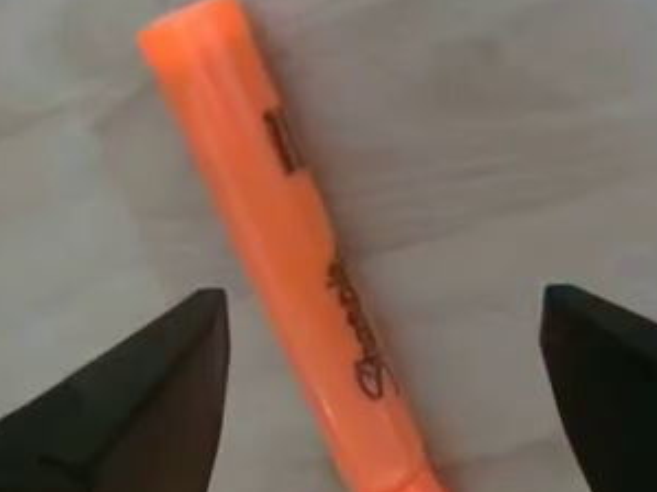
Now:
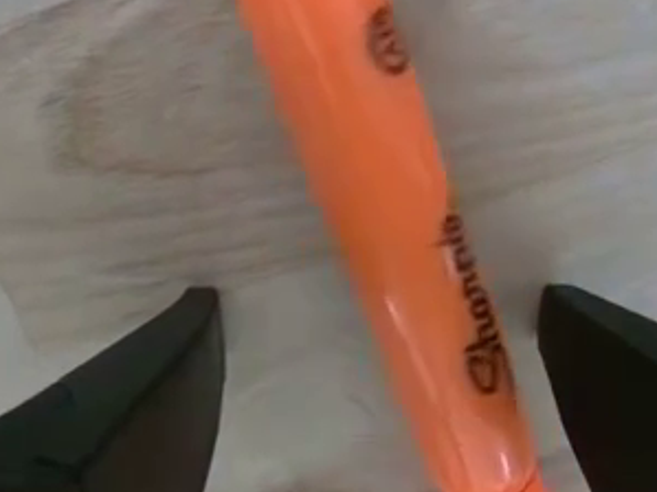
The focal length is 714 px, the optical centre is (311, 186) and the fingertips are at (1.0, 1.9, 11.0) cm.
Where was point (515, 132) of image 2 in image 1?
[550, 154]
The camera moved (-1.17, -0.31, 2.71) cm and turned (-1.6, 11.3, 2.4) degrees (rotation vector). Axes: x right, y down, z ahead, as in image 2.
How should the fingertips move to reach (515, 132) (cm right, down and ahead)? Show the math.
Match in image 1: (550, 154)
Lens distortion: small
With the camera's turn undone = (550, 154) rotated by (1.6, -11.3, -2.4) degrees = (400, 129)
Disparity in x = 400 - 515 = -115 px
Pixels from centre = 400 - 311 = 89 px
Depth = (focal length * move right - pixels from centre * move ahead) / disparity = (714 * (-1.17) - 89 * 2.71) / (-115) = (-835.38 - 241.19) / (-115) = -1076.57 / (-115) = 9.4 cm
Right of the camera = (x - centre x) * depth / focal length = (515 - 311) * 9.4 / 714 = 2.7 cm
Down from the camera = (y - centre y) * depth / focal length = (132 - 186) * 9.4 / 714 = -0.7 cm
From the fingertips = (right, down, depth) - fingertips = (2.7, -0.7, 9.4) - (1.0, 1.9, 11.0) = (1.7, -2.6, -1.6) cm
If I closed now, would that point be between the fingertips? no
